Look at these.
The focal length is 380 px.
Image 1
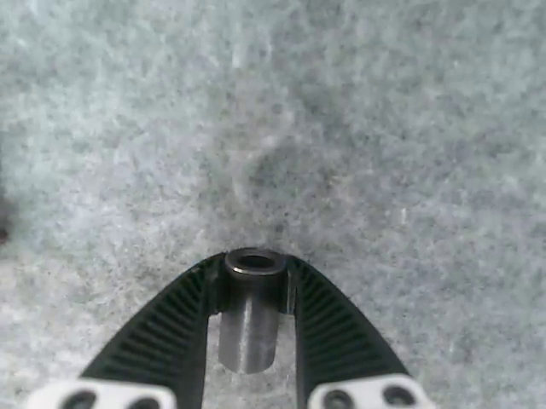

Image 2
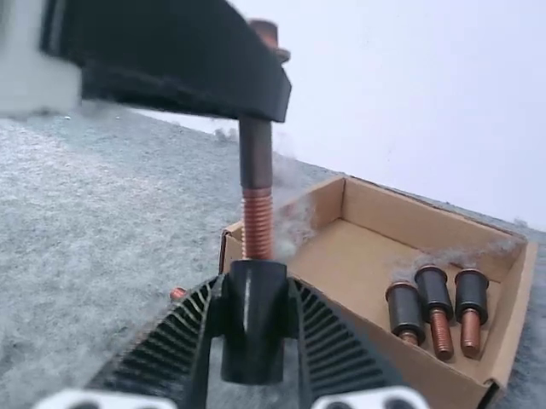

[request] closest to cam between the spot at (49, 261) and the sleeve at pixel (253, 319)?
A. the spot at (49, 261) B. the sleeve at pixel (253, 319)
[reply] B.
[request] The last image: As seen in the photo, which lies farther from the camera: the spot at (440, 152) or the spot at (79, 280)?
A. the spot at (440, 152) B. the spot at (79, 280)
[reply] A.
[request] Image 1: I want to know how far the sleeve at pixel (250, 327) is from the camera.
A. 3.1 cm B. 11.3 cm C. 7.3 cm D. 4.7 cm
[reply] B.
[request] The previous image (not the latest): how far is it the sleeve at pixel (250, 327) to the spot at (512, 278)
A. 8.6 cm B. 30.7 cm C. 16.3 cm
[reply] A.
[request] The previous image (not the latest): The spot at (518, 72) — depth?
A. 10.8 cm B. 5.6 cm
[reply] A.
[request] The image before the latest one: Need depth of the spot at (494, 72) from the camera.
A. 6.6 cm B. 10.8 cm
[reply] B.
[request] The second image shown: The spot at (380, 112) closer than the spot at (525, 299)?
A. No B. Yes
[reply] A.
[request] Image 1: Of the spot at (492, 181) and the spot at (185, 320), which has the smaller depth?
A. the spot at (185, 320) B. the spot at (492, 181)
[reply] A.
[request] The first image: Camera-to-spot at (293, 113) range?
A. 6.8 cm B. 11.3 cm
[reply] B.
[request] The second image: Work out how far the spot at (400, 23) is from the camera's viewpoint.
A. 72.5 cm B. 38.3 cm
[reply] B.
